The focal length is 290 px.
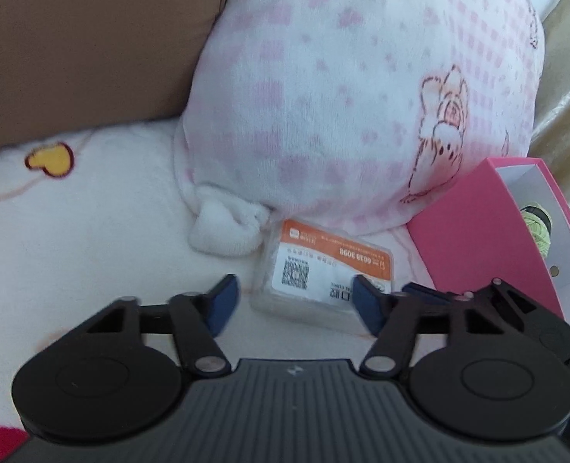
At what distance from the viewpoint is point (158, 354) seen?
6.3 centimetres

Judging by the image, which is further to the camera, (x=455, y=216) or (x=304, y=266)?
(x=455, y=216)

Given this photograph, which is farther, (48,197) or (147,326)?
(48,197)

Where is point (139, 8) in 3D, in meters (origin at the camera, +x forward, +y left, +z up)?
(0.111, 0.084, 0.123)

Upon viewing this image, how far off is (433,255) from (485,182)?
8.5 cm

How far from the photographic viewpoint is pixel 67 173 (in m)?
0.146

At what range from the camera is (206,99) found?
0.153 m

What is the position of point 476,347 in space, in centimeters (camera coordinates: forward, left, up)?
(6.0, -5.0, -3.2)

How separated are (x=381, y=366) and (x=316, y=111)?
0.128 metres

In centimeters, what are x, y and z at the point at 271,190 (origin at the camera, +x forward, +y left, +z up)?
(16.2, 0.8, 2.3)

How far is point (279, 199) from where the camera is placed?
0.166m

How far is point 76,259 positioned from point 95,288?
21 mm

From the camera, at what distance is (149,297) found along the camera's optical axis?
14.5cm

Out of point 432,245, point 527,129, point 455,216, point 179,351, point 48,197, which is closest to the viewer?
point 179,351

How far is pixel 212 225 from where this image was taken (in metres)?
0.163

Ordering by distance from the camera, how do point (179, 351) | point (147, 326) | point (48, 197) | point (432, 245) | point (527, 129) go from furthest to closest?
point (527, 129)
point (432, 245)
point (48, 197)
point (147, 326)
point (179, 351)

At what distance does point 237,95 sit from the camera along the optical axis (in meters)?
0.141

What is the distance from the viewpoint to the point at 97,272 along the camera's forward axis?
5.36 inches

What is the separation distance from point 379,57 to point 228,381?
0.187 m

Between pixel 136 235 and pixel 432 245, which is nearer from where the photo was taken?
pixel 136 235

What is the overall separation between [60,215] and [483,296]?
271mm

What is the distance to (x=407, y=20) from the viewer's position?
0.485 feet

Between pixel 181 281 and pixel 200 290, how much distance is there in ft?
0.040
